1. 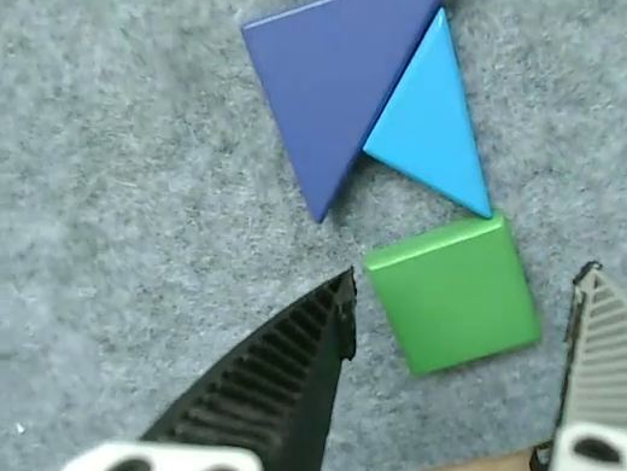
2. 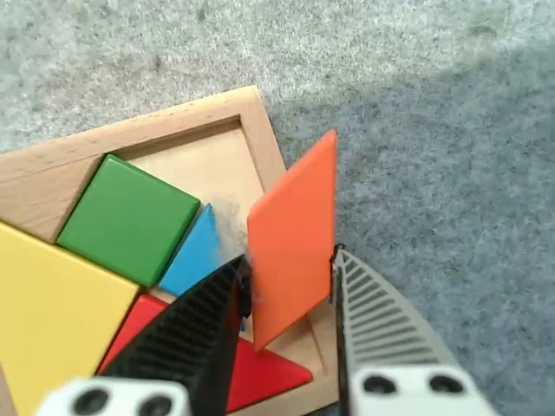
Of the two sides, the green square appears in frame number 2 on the left.
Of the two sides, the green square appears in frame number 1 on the right.
